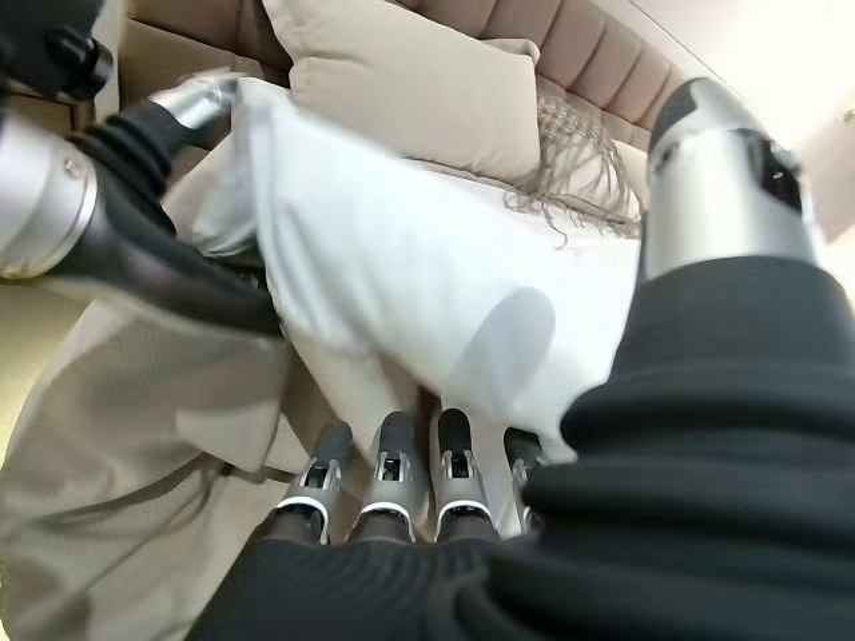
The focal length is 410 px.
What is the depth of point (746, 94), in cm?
165.3
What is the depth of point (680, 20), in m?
1.366
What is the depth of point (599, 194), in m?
1.077
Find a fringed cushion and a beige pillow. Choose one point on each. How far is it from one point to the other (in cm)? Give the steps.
Fringed cushion: at (583, 188), depth ≈ 104.8 cm
Beige pillow: at (414, 102), depth ≈ 79.9 cm
Gap in the image plane ≈ 42.7 cm
Depth gap = 104.8 − 79.9 = 24.9 cm
Total distance = √(gap in the image plane² + depth gap²) = √(42.7² + 24.9²) = 49.4 cm
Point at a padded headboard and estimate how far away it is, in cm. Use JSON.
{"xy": [588, 52], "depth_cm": 121.1}
